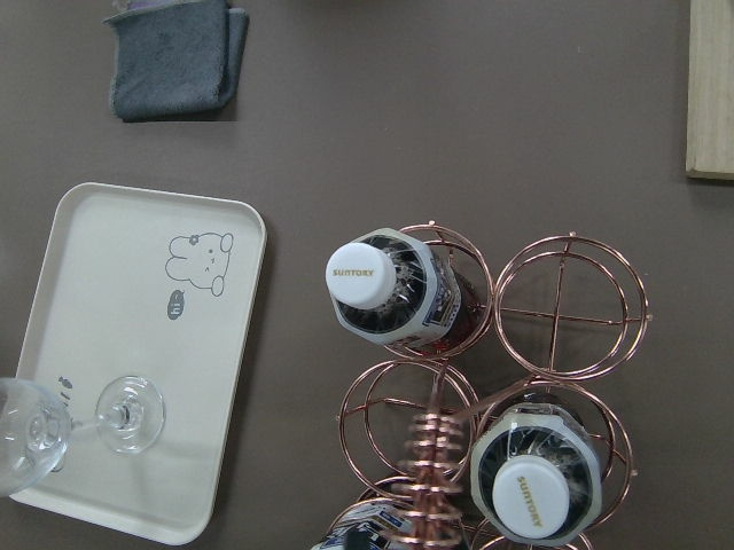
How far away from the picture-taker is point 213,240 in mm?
501

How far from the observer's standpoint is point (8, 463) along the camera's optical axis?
1.059 ft

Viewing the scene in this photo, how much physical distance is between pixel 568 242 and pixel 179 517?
0.408 metres

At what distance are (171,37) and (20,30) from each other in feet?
0.628

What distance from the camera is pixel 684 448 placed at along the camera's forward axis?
40.7 centimetres

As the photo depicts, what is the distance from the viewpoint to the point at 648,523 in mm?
404

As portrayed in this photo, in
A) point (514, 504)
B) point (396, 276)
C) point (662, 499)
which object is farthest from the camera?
point (662, 499)

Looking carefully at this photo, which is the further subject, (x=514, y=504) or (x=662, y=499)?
(x=662, y=499)

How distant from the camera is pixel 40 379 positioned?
51.1cm

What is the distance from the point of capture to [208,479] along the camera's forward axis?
468 millimetres

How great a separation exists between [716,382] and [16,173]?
67.6cm

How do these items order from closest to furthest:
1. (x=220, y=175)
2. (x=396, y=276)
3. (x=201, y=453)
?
1. (x=396, y=276)
2. (x=201, y=453)
3. (x=220, y=175)

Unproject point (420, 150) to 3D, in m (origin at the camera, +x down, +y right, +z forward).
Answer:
(-0.114, 0.047, 0.478)

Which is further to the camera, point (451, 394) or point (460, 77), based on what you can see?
point (460, 77)

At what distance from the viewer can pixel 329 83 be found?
1.652 feet

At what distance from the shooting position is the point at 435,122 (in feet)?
1.573

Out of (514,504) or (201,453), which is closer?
(514,504)

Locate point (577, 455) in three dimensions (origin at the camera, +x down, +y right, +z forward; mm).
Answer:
(78, 92, 233)

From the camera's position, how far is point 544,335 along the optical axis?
43.7 cm

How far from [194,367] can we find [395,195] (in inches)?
9.43

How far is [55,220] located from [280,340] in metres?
0.259

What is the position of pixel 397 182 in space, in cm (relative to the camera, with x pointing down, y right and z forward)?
(-8.6, 2.7, 47.8)

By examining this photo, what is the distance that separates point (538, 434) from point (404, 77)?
362 mm
